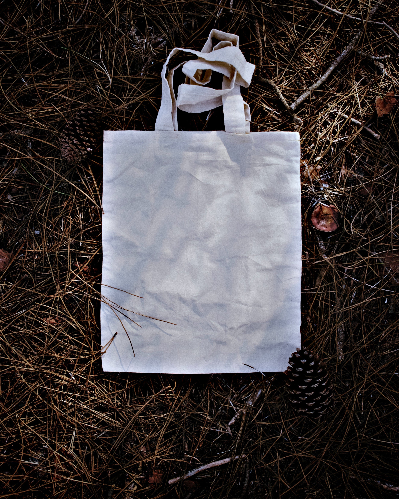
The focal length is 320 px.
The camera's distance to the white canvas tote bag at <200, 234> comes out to 58 centimeters.
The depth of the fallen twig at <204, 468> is 59 centimeters.
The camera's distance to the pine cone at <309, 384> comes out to 55 centimeters.
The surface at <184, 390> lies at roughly 61 centimeters from the camera.
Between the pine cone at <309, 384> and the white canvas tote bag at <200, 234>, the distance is 32 centimeters.
